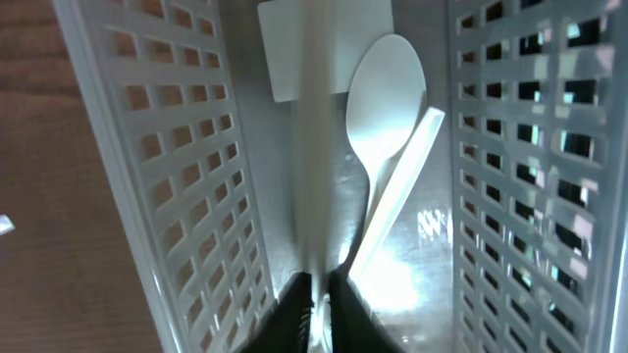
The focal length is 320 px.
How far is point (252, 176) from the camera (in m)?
0.167
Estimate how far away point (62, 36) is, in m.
0.154
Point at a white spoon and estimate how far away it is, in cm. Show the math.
Pixel: (387, 91)
Edges: (346, 120), (406, 140)
Span in the image = sqrt((406 - 346)**2 + (140 - 120)**2) = 63 px
Physical span ~ 3.0 cm
Depth = focal length * physical span / span in the image = 320 * 3.0 / 63 = 15.2 cm
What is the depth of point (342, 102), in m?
0.154
